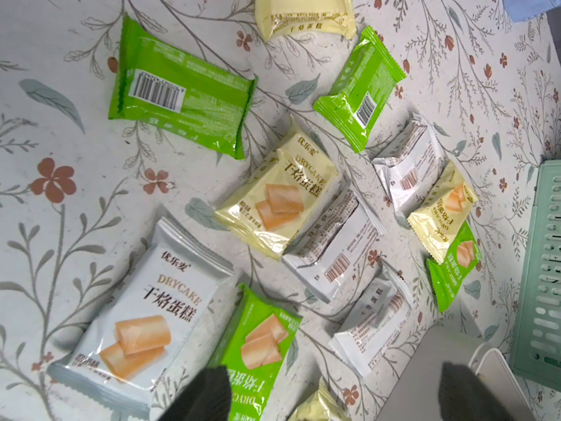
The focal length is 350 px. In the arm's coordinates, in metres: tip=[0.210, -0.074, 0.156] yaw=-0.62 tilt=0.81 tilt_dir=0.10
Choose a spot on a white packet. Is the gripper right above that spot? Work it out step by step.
White packet: pixel (134, 338)
Spot straight below the gripper: (187, 287)
Offset right in the image ≈ -0.025 m
Offset up in the image ≈ -0.022 m
Image right, in the arm's axes = (cos(yaw), sin(yaw)) = (cos(-0.62), sin(-0.62)) = (0.814, -0.581)
Image up, in the arm's axes = (-sin(yaw), cos(yaw)) = (0.581, 0.814)
Move = offset right × image right + offset up × image up = -0.025 × (0.814, -0.581) + (-0.022) × (0.581, 0.814) = (-0.033, -0.003) m
Target = tip + move = (0.210, -0.074) + (-0.033, -0.003) = (0.177, -0.077) m
Length of the move = √((-0.033)² + (-0.003)²) = 0.033 m
Lined up (within 0.02 m)? 0.033 ≥ 0.02, so no
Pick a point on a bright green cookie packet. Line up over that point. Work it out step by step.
Bright green cookie packet: pixel (450, 273)
Spot straight below the gripper: (187, 287)
Offset right in the image ≈ 0.241 m
Offset up in the image ≈ -0.022 m (measured in the arm's xy plane; from this camera angle, the point appears above the landing spot)
Image right, in the arm's axes = (cos(yaw), sin(yaw)) = (cos(-0.62), sin(-0.62)) = (0.814, -0.581)
Image up, in the arm's axes = (-sin(yaw), cos(yaw)) = (0.581, 0.814)
Move = offset right × image right + offset up × image up = 0.241 × (0.814, -0.581) + (-0.022) × (0.581, 0.814) = (0.183, -0.158) m
Target = tip + move = (0.210, -0.074) + (0.183, -0.158) = (0.393, -0.232) m
Length of the move = √(0.183² + (-0.158)²) = 0.242 m
Lined up before moving (within 0.02 m)? 0.242 ≥ 0.02, so no
